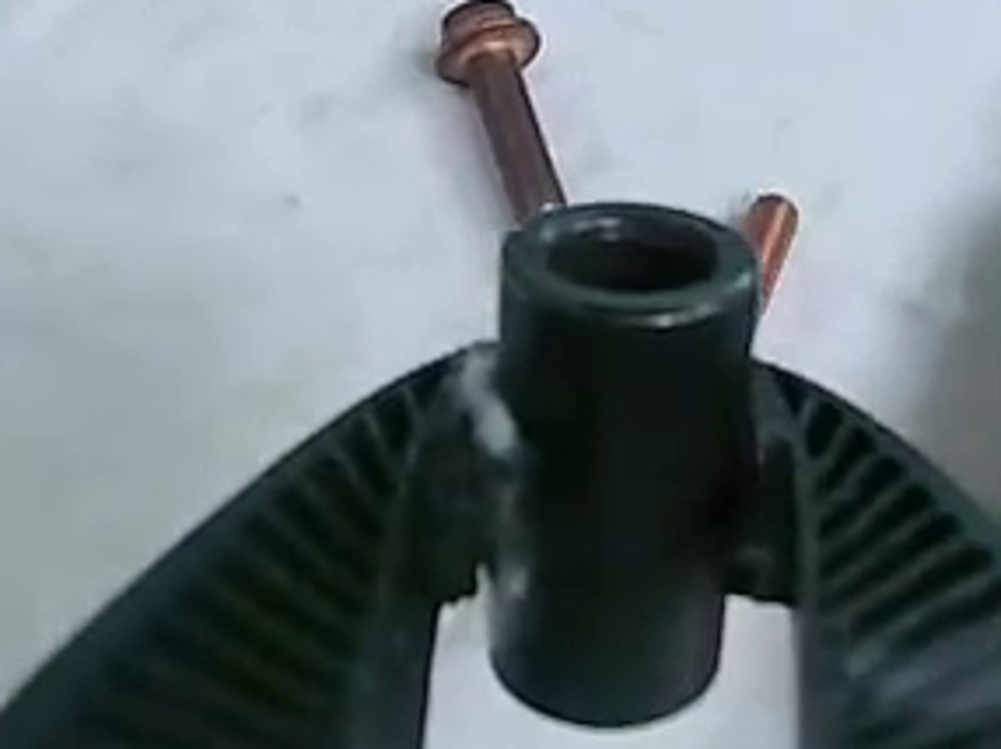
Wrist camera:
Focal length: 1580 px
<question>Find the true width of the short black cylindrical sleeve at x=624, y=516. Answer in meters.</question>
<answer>0.020 meters</answer>
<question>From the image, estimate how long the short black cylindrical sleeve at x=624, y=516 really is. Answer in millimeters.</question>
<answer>41 millimeters</answer>
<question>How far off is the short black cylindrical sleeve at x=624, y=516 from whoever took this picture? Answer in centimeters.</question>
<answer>11.6 centimeters</answer>
